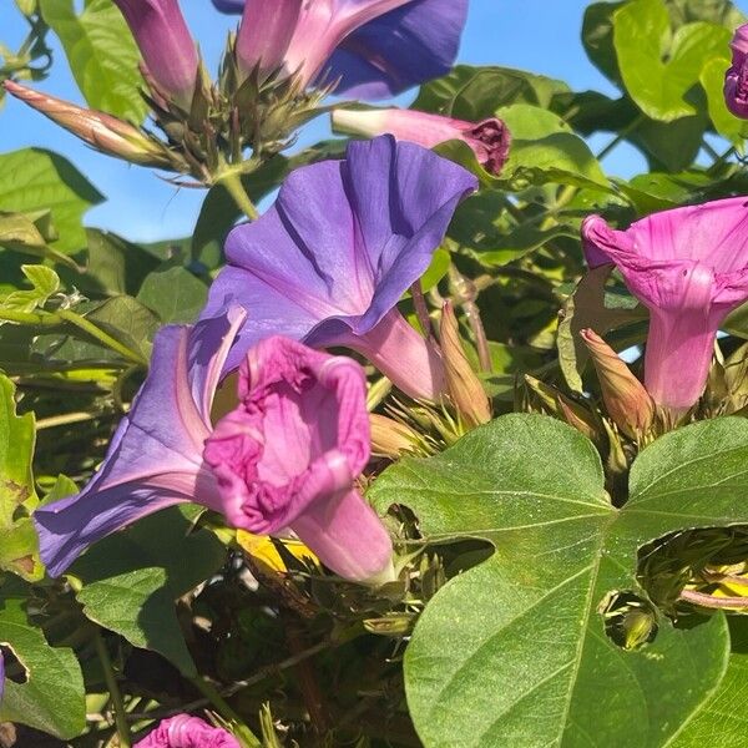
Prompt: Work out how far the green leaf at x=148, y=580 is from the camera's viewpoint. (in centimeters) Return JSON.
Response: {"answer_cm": 48.1}

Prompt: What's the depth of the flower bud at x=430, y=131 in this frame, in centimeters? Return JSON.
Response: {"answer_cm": 56.5}

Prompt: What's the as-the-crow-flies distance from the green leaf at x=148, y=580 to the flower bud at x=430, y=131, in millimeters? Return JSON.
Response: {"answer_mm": 168}

